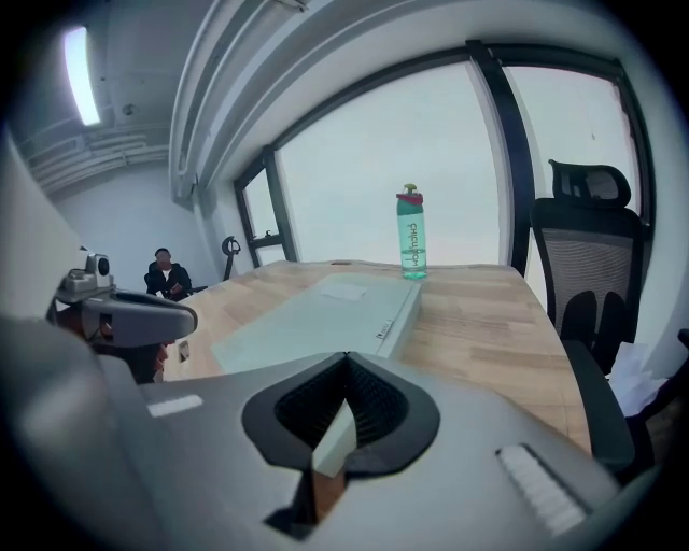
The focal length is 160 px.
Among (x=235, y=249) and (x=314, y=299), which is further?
(x=235, y=249)

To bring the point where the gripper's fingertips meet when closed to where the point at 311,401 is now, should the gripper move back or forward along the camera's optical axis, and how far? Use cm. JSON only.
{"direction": "back", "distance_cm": 4.0}

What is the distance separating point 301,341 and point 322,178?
117.0 centimetres

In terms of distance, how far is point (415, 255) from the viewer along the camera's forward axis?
436mm

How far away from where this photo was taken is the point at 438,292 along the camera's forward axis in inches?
14.42

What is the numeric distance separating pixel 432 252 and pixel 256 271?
1083mm

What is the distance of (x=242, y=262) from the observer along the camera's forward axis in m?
1.995

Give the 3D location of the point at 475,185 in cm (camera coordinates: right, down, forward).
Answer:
(59.2, -39.9, 57.9)

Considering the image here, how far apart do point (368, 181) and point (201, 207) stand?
2594 mm

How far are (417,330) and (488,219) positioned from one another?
28.55 inches

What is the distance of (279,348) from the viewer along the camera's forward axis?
7.60 inches

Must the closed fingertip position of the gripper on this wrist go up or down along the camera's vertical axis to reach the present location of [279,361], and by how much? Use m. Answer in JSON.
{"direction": "down", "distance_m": 0.055}

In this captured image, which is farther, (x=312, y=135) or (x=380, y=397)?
(x=312, y=135)

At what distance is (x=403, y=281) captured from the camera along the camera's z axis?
1.069ft

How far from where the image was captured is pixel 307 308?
0.286m

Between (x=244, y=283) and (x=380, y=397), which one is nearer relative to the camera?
(x=380, y=397)

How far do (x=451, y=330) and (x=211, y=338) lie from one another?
0.545 m

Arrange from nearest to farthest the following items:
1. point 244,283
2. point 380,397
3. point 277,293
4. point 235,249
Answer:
point 380,397, point 277,293, point 244,283, point 235,249

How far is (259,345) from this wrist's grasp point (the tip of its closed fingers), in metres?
0.158

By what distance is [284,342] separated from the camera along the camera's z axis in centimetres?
20.2

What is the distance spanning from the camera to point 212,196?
1734 mm

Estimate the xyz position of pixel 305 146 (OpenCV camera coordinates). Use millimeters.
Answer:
(-329, -970, 1049)

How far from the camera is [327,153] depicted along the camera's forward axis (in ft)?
3.166

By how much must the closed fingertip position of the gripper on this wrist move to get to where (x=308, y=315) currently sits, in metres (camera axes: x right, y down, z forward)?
(-0.059, 0.022, 0.156)

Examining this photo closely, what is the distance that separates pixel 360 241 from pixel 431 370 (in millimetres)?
957

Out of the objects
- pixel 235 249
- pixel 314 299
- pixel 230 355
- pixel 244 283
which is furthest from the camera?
pixel 235 249

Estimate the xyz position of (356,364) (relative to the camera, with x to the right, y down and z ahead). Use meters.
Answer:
(0.006, 0.055, 0.088)
